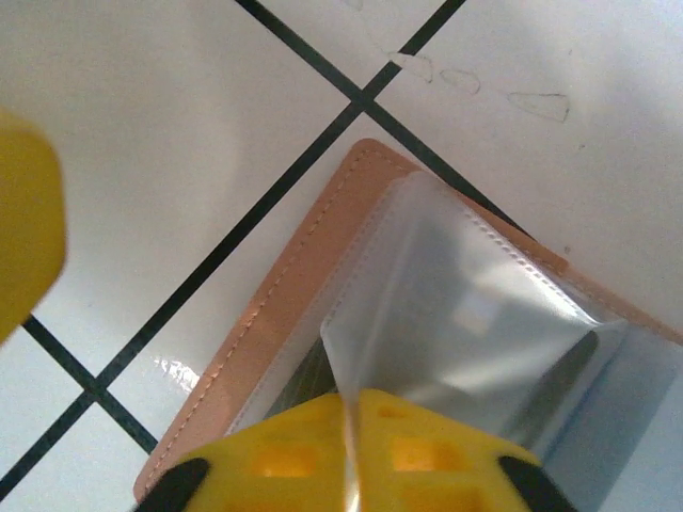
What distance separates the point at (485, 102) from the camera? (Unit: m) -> The camera is 0.106 metres from the point at (485, 102).
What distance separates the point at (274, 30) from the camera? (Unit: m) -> The camera is 0.110 metres from the point at (274, 30).
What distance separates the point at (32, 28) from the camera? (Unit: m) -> The camera is 0.113 metres from the point at (32, 28).
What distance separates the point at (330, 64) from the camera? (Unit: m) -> The camera is 0.109 metres from the point at (330, 64).
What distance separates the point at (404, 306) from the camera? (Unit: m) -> The camera is 0.100 metres from the point at (404, 306).
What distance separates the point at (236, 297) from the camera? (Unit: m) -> The camera is 0.106 metres from the point at (236, 297).
